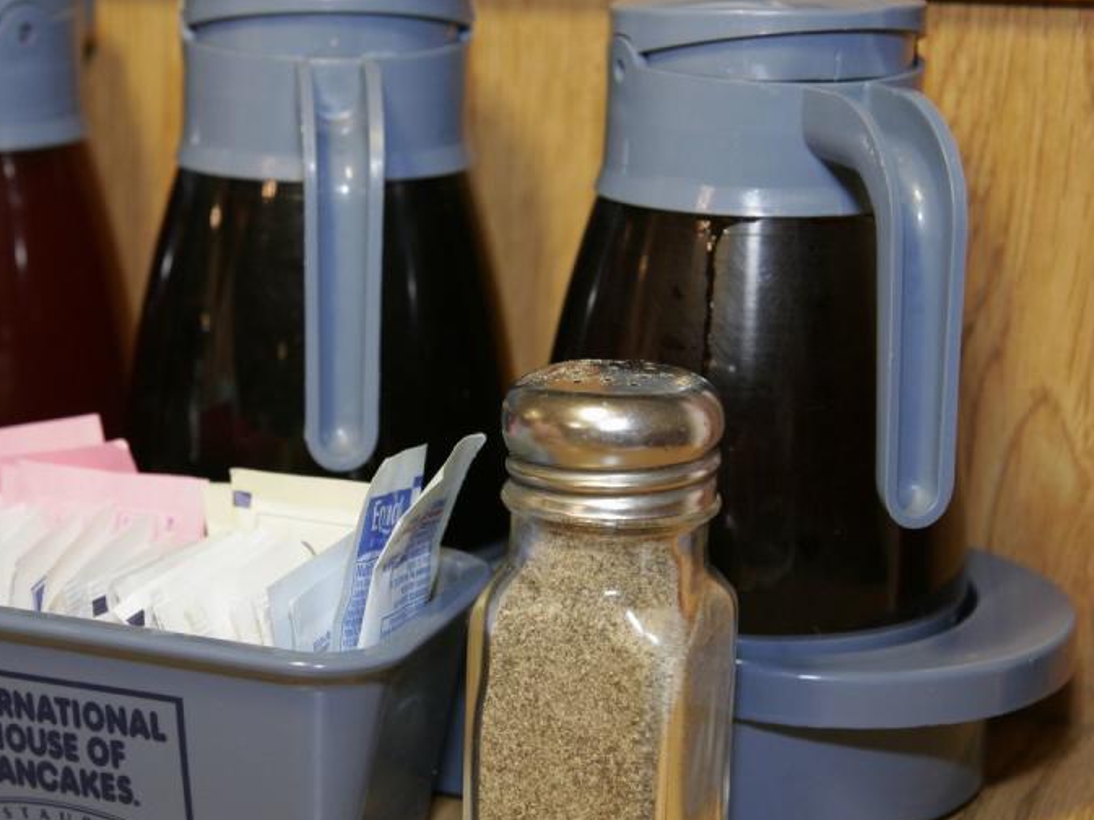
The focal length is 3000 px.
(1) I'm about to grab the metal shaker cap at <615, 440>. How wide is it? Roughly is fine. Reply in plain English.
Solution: The metal shaker cap at <615, 440> measures 0.04 m across.
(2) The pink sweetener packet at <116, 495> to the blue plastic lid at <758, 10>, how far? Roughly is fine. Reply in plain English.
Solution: The segment joining the pink sweetener packet at <116, 495> and the blue plastic lid at <758, 10> has a length of 0.17 m.
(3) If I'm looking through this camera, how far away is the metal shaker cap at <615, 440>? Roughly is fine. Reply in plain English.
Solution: Seen from the camera, the metal shaker cap at <615, 440> lies at a depth of 0.55 m.
